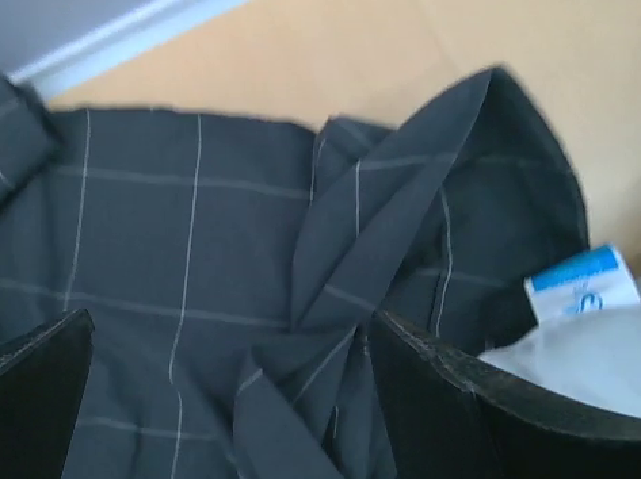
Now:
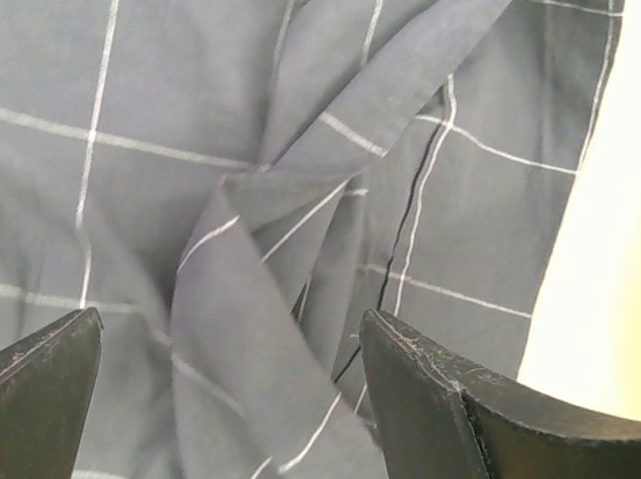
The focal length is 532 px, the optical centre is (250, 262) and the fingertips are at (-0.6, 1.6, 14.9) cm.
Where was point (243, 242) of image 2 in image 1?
[269, 387]
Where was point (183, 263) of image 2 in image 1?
[236, 401]
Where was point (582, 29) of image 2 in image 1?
[551, 182]
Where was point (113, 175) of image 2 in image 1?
[195, 339]
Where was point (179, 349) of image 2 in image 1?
[241, 468]
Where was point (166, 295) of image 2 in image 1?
[229, 426]
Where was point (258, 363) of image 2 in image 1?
[290, 478]
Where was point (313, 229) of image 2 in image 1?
[330, 372]
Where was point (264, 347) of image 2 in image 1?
[294, 467]
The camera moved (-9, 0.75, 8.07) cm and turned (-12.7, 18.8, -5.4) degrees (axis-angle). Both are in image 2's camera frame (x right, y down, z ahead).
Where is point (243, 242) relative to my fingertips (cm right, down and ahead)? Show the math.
Match in image 1: (269, 387)
Lens distortion: small
With the camera's turn undone = (269, 387) rotated by (12.7, -18.8, 5.4) degrees = (85, 262)
Parallax in x = 85 - 243 = -158 px
Pixels from centre = 85 - 250 = -165 px
Depth = (focal length * move right - pixels from centre * move ahead) / parallax = (532 * (-9) - (-165) * 8.07) / (-158) = (-4788 - (-1331.55)) / (-158) = -3456.45 / (-158) = 21.9 cm
Right of the camera = (x - centre x) * depth / focal length = (243 - 250) * 21.9 / 532 = -0.3 cm
Down from the camera = (y - centre y) * depth / focal length = (242 - 262) * 21.9 / 532 = -0.8 cm
Offset = (right, down, depth) - fingertips = (-0.3, -0.8, 21.9) - (-0.6, 1.6, 14.9) = (0.3, -2.4, 7.0) cm
Would the fingertips close on that exact spot? no
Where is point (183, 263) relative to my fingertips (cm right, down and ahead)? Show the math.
Match in image 1: (236, 401)
Lens distortion: small
With the camera's turn undone = (236, 401) rotated by (12.7, -18.8, 5.4) degrees = (48, 274)
Parallax in x = 48 - 183 = -135 px
Pixels from centre = 48 - 250 = -202 px
Depth = (focal length * move right - pixels from centre * move ahead) / parallax = (532 * (-9) - (-202) * 8.07) / (-135) = (-4788 - (-1630.14)) / (-135) = -3157.86 / (-135) = 23.4 cm
Right of the camera = (x - centre x) * depth / focal length = (183 - 250) * 23.4 / 532 = -2.9 cm
Down from the camera = (y - centre y) * depth / focal length = (263 - 262) * 23.4 / 532 = 0.0 cm
Offset = (right, down, depth) - fingertips = (-2.9, 0.0, 23.4) - (-0.6, 1.6, 14.9) = (-2.3, -1.6, 8.5) cm
Would the fingertips close on that exact spot? no
